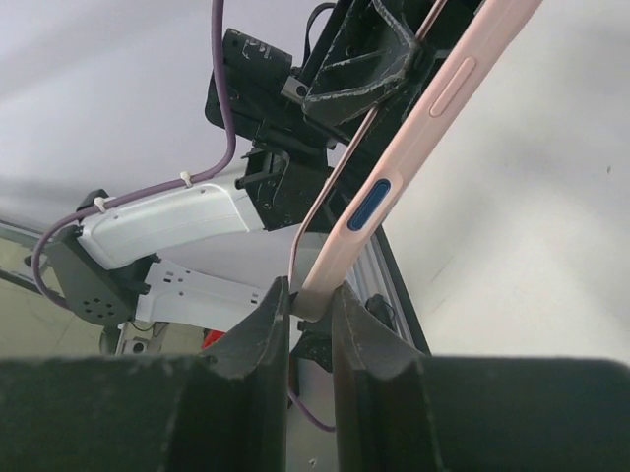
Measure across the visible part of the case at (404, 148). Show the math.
Actual size ≈ 1.2 cm
Edge pixels: (393, 140), (424, 162)
Size in pixels = √((424 − 393)² + (162 − 140)²) = 38 px
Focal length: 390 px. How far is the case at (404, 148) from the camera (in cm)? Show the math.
Depth = focal length × actual size ÷ size in pixels = 390 × 1.2 ÷ 38 = 12.3 cm
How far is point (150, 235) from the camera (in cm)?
37.1
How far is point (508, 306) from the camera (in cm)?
39.2
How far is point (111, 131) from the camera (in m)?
0.66
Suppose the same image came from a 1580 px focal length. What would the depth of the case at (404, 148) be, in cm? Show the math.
Depth = focal length × actual size ÷ size in pixels = 1580 × 1.2 ÷ 38 = 49.9 cm
